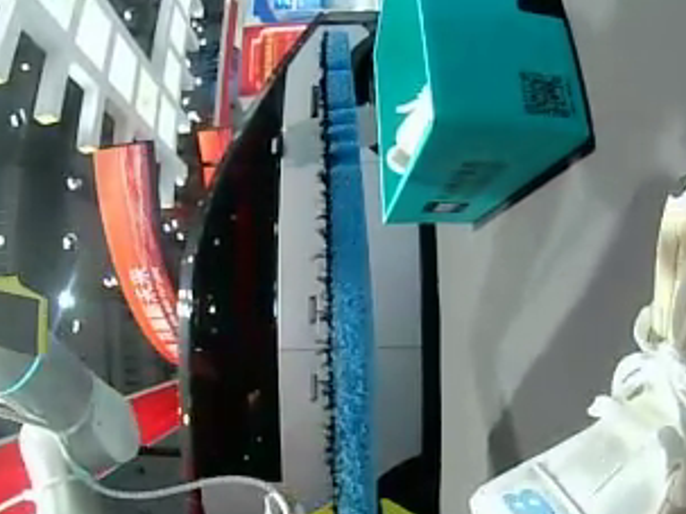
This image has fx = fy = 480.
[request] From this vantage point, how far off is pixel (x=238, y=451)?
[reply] 2618 millimeters
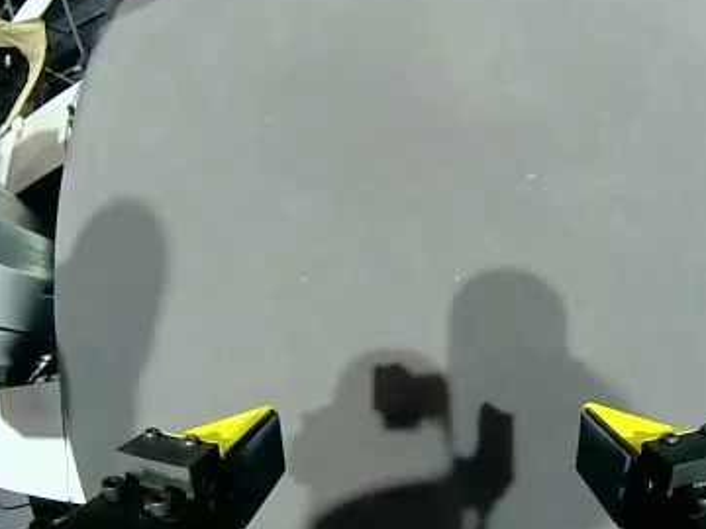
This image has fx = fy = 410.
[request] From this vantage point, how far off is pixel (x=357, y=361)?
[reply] 253 millimeters
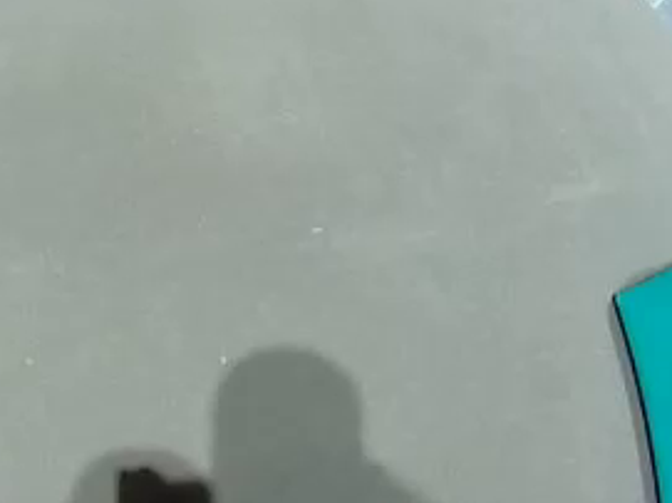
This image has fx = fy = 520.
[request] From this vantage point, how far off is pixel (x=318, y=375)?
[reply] 258 millimeters
